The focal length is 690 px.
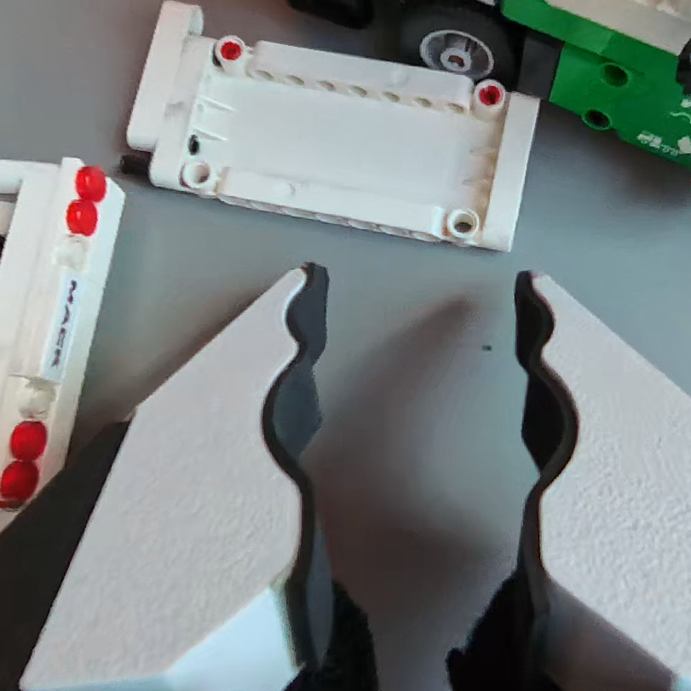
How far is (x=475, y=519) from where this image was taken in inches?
5.86

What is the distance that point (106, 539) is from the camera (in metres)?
0.08

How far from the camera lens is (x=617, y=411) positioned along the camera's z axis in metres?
0.09

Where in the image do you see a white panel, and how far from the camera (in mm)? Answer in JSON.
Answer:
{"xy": [328, 150], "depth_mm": 172}

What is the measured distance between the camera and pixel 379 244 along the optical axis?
0.17 m

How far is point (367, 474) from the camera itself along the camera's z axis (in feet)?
0.51

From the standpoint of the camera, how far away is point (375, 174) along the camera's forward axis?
170 millimetres
